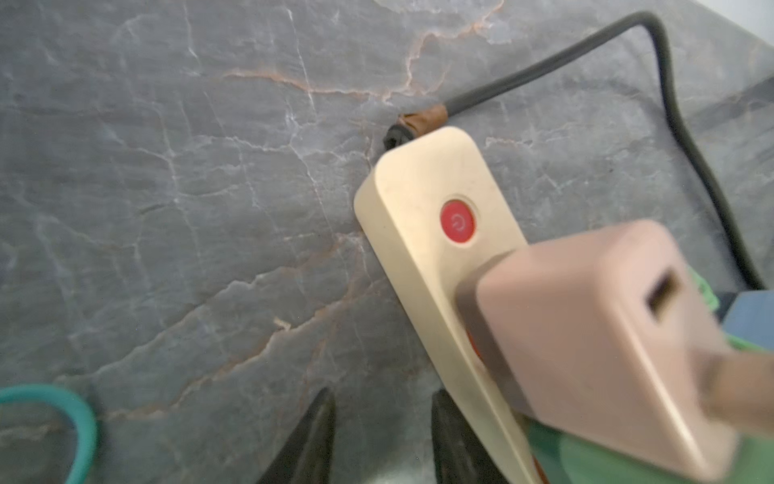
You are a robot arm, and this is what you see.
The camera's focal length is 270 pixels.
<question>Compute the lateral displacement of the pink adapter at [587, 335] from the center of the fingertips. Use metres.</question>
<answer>Right: 0.037m</answer>
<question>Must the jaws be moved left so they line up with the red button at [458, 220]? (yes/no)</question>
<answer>No</answer>
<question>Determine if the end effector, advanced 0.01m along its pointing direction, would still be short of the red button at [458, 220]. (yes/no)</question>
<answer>Yes</answer>
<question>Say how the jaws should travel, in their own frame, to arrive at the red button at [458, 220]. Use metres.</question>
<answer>Right: 0.026m, then up: 0.053m, then forward: 0.025m</answer>
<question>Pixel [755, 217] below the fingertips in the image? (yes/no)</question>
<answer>No</answer>
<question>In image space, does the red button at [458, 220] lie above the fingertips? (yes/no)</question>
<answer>Yes</answer>
